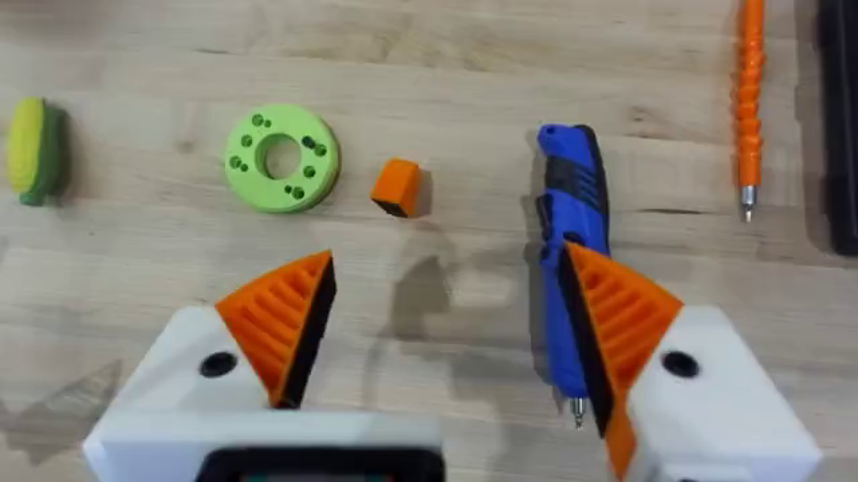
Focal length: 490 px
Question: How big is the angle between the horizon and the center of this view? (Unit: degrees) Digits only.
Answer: 85

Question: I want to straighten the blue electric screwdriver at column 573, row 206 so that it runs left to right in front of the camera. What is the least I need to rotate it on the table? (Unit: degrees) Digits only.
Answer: 90

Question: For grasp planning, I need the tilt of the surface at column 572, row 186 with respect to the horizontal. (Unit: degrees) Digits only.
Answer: 10

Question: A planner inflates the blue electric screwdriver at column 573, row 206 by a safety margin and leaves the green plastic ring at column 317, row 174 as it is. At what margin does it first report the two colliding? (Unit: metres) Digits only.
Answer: 0.156

